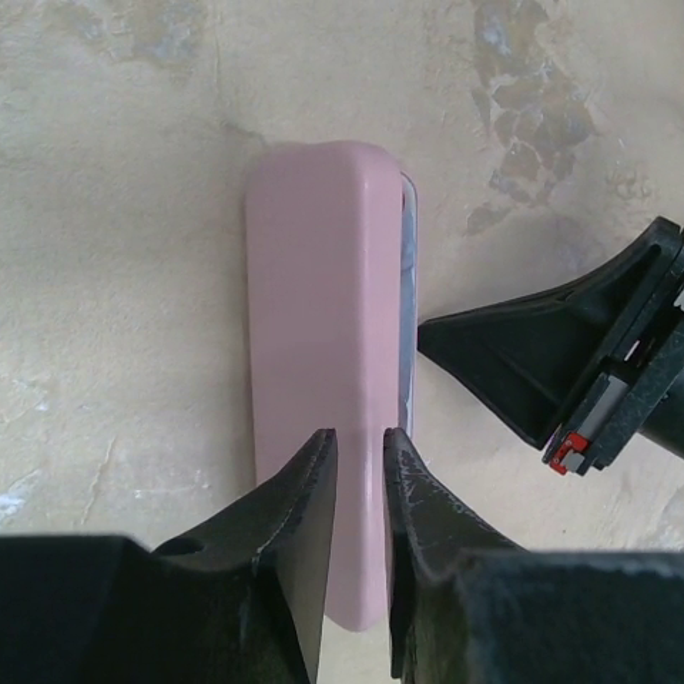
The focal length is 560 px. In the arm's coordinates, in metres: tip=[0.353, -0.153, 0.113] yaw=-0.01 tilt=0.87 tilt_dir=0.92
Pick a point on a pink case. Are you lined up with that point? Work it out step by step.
Pink case: pixel (324, 203)
Going straight down, the gripper lands at: (258, 387)
Error right in the image ≈ 0.006 m
Error up in the image ≈ 0.063 m
Image right, in the arm's axes = (cos(yaw), sin(yaw)) = (cos(-0.01), sin(-0.01)) = (1.000, -0.010)
Image up, in the arm's axes = (-sin(yaw), cos(yaw)) = (0.010, 1.000)
Move = error right × image right + error up × image up = 0.006 × (1.000, -0.010) + 0.063 × (0.010, 1.000) = (0.007, 0.063) m
New position = tip + move = (0.353, -0.153) + (0.007, 0.063) = (0.360, -0.090) m
Length of the move = √(0.007² + 0.063²) = 0.063 m
Lined up (within 0.02 m)? 0.063 ≥ 0.02, so no
